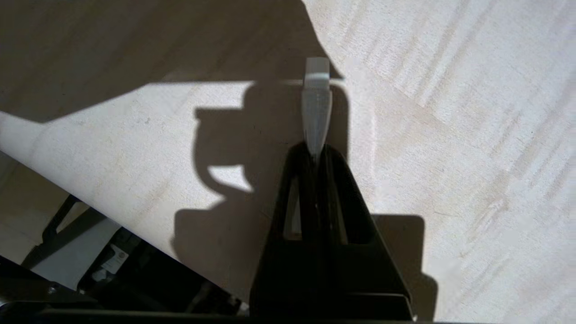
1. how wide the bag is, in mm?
12 mm
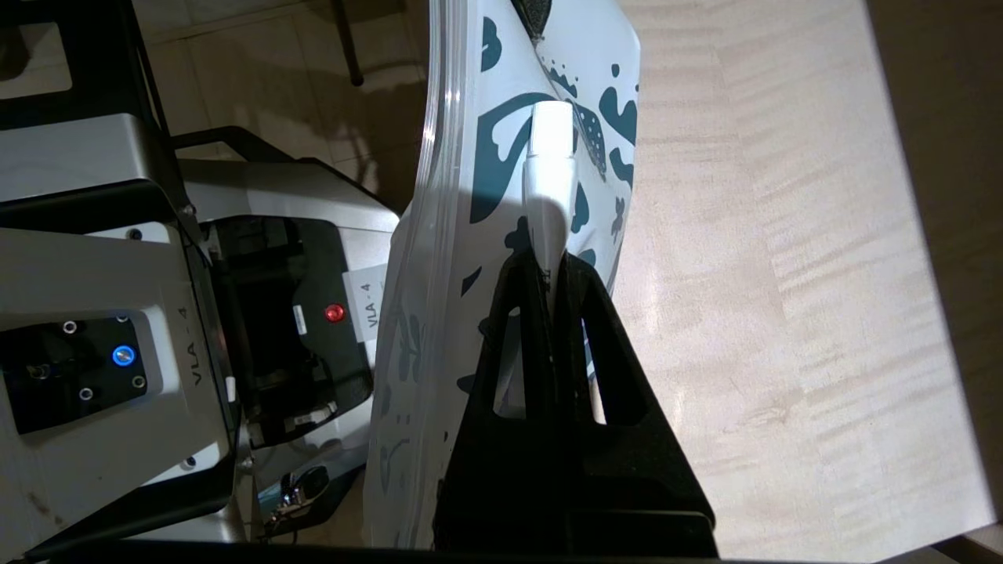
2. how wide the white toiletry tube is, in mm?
11 mm
